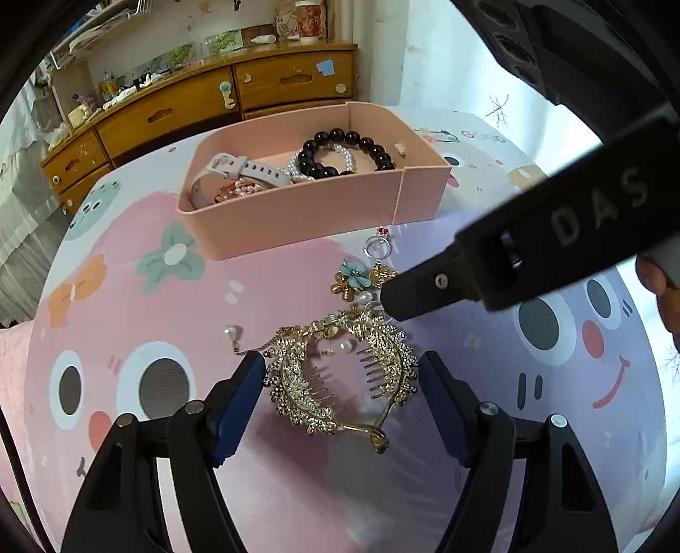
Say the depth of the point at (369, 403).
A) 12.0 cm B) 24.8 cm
A
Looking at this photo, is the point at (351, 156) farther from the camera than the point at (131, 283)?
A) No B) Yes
B
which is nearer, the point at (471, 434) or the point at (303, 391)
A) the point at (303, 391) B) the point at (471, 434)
B
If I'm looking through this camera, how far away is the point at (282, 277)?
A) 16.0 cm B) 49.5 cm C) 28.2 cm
A
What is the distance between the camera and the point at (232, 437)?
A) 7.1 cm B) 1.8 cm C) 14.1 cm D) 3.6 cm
A
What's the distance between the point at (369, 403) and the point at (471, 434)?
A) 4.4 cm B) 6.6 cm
B
